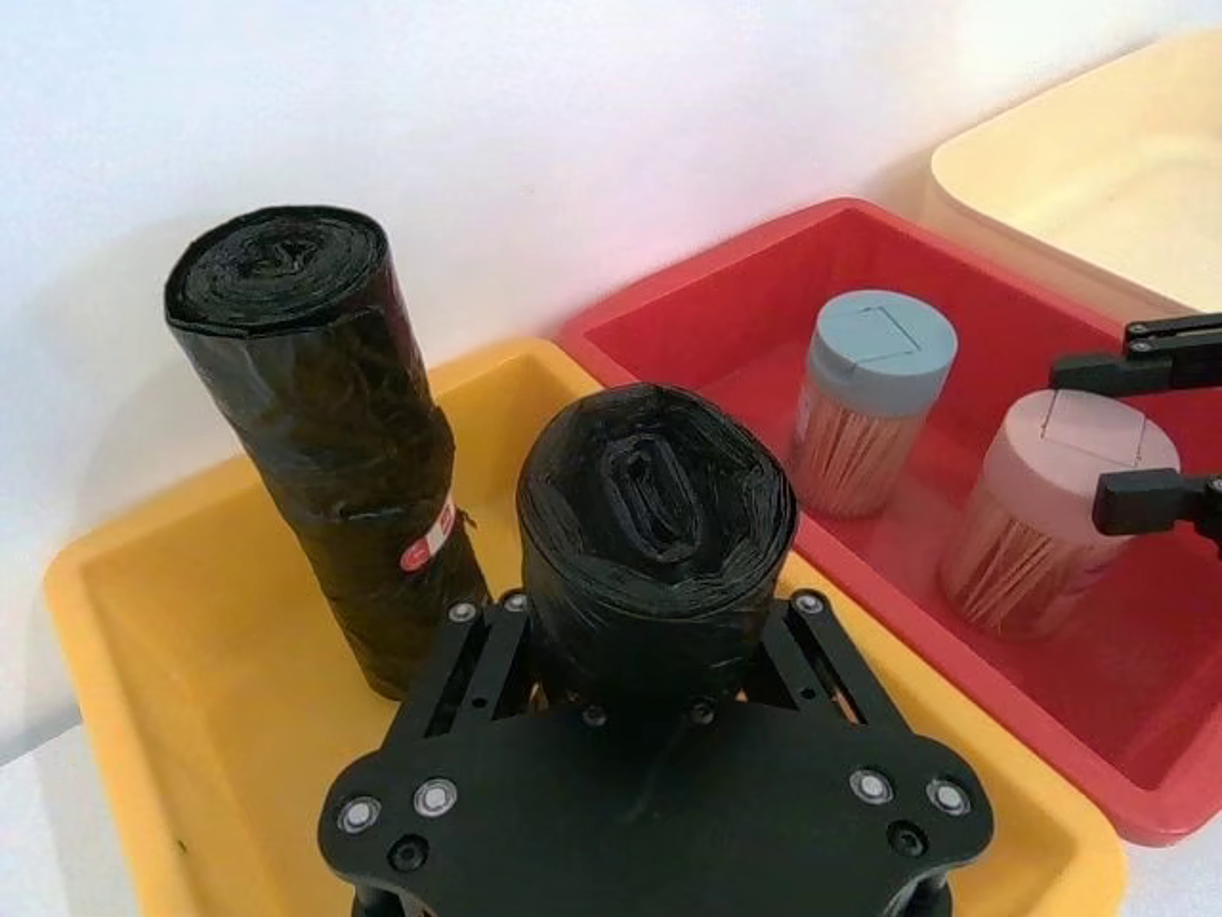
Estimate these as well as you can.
Which sits in front relative to the camera, the pink jar or the garbage bag? The garbage bag.
Please estimate how far the garbage bag at (661, 507) lies from the pink jar at (1060, 507). Answer in cm. A rough figure will do. 17 cm.
The garbage bag: how wide? Answer in cm. A rough figure will do. 4 cm.
